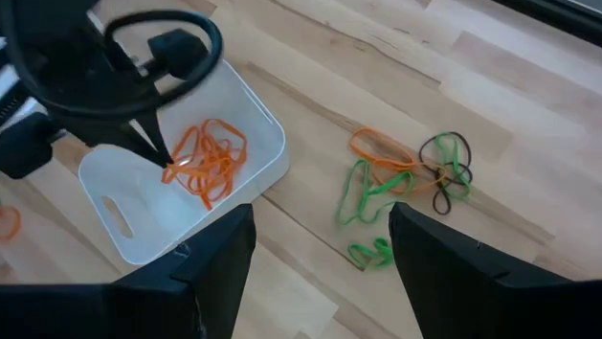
I'd like the distance from the camera to pixel (307,192). 14.2 inches
I need to know: is pixel (85,115) over 4 inches from the camera? (Y/N) Y
Would you say pixel (469,307) sits under 1 inch away from the camera? (Y/N) N
